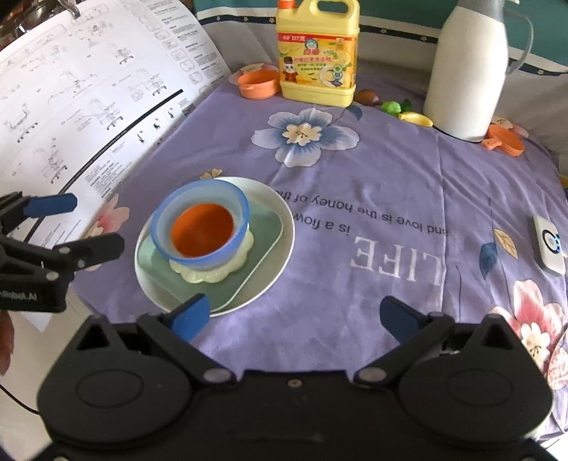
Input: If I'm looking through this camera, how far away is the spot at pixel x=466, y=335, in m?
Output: 0.072 m
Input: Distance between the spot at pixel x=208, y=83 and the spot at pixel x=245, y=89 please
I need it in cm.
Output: 19.7 cm
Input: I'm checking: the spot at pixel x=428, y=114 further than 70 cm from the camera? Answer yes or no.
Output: no
